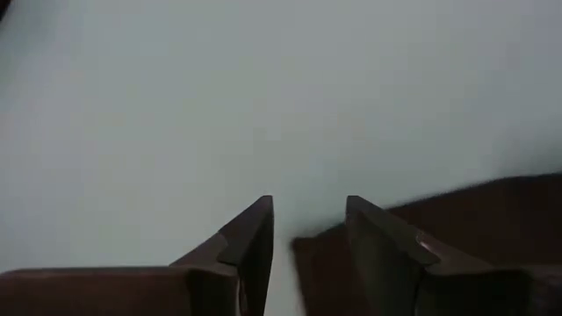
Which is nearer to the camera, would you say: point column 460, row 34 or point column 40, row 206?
Point column 460, row 34.

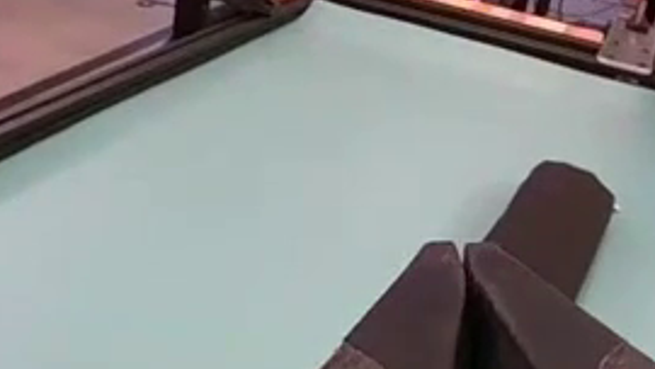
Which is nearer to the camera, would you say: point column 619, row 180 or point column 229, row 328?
Point column 229, row 328.

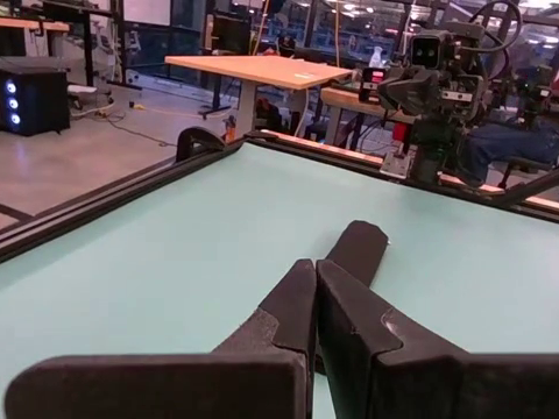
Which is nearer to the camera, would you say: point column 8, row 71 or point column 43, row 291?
Point column 43, row 291.

